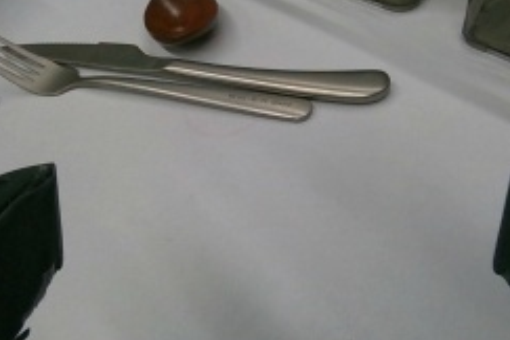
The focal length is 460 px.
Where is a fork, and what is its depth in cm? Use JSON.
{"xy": [28, 70], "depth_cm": 26.6}
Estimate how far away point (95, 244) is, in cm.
18.1
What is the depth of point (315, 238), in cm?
16.3
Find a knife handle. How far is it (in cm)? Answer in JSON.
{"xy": [353, 87], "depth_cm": 20.0}
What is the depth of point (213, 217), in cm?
17.7
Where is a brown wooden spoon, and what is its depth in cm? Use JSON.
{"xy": [183, 7], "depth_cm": 24.3}
